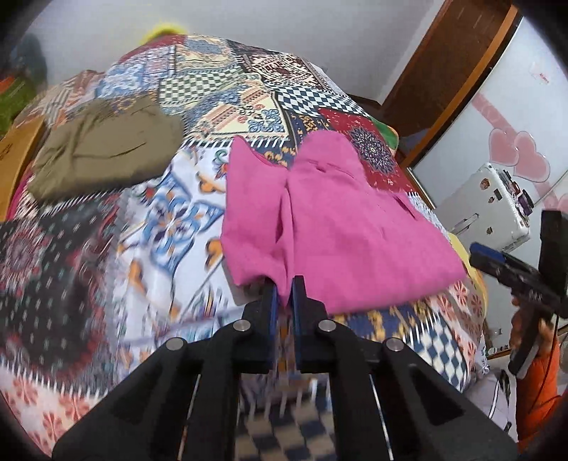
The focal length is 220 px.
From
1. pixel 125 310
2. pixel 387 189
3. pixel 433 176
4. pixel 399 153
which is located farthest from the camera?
pixel 399 153

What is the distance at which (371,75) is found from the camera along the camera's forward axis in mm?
1639

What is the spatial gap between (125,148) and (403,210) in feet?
1.23

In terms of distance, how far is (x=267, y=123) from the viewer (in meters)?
0.29

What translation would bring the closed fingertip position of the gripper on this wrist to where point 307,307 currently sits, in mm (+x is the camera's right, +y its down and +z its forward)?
(10, 0, -41)

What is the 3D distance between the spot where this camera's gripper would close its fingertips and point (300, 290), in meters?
0.03

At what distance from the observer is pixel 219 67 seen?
43.0 cm

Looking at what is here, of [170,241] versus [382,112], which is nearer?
[170,241]

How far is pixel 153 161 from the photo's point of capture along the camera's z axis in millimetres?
227

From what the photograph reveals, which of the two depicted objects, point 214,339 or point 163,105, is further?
point 163,105

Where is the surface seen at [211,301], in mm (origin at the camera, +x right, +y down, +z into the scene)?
(-54, 54, 147)

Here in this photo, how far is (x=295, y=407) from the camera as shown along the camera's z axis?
0.10 m

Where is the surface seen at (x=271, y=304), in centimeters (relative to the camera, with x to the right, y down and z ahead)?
(-0.6, 3.4, 9.3)

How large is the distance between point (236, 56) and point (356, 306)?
62.2 cm

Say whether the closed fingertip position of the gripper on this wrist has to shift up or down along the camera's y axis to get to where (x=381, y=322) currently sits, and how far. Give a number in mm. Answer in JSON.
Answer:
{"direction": "down", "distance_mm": 37}

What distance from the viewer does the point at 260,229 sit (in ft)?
0.46

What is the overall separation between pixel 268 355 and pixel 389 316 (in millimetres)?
127

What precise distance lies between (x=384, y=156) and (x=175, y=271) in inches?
16.18

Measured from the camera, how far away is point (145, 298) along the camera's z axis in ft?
0.49

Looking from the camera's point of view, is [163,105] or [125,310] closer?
[125,310]

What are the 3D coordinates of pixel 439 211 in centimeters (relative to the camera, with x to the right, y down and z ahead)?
(77.1, -8.3, 88.9)

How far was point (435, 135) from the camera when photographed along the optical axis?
3.344ft

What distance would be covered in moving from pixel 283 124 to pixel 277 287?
260mm

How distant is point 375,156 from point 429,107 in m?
1.82

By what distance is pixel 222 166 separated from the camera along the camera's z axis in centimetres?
24.7

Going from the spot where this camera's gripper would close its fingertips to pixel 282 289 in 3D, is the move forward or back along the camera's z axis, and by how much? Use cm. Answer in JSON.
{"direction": "back", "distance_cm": 2.1}

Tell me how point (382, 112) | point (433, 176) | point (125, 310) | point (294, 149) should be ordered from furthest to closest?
1. point (382, 112)
2. point (433, 176)
3. point (294, 149)
4. point (125, 310)
